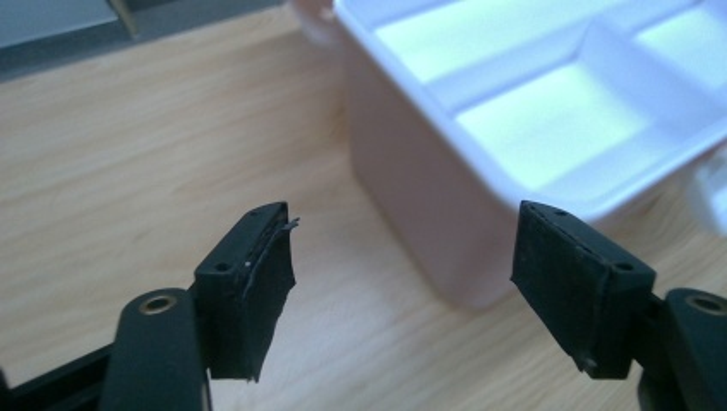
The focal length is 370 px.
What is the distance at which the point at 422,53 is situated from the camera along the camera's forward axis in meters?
0.19

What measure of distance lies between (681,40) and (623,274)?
230mm

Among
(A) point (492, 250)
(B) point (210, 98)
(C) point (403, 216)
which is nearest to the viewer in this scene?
(A) point (492, 250)

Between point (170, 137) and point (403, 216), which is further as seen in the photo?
point (170, 137)

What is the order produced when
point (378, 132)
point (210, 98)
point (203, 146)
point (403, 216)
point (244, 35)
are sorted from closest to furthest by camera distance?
point (378, 132) → point (403, 216) → point (203, 146) → point (210, 98) → point (244, 35)

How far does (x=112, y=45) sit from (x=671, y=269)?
5.062 feet

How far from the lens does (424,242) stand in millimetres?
221

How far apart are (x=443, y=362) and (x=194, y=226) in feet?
0.61

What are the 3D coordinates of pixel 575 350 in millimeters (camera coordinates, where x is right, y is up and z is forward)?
(43, -30, 76)

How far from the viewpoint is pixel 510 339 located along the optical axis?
225 mm

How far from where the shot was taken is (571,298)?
7.6 cm

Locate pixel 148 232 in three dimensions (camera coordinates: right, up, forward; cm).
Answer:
(-14.9, -1.8, 25.5)

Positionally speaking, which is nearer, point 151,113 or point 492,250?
point 492,250

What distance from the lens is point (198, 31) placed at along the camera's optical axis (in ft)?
1.20

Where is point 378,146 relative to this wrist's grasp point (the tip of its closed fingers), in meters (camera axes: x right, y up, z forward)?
(-0.002, 0.041, 0.097)

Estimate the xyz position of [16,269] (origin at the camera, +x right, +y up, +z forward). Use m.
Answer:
(-0.226, -0.042, 0.240)

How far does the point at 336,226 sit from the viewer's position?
0.854 ft

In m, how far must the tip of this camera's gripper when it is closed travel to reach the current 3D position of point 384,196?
0.13

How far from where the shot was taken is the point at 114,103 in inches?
12.40

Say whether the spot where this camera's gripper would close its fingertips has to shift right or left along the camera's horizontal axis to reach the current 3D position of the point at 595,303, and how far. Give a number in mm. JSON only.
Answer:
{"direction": "right", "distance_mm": 34}

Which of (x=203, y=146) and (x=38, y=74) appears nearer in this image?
(x=203, y=146)

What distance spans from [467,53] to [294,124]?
157mm

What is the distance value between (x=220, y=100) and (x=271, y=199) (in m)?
0.11

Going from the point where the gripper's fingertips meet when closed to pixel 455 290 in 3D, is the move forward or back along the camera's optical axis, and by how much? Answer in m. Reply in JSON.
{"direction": "forward", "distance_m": 0.106}

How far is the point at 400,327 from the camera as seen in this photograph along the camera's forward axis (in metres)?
0.23

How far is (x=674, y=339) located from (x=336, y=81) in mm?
315

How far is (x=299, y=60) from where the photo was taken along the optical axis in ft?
1.14
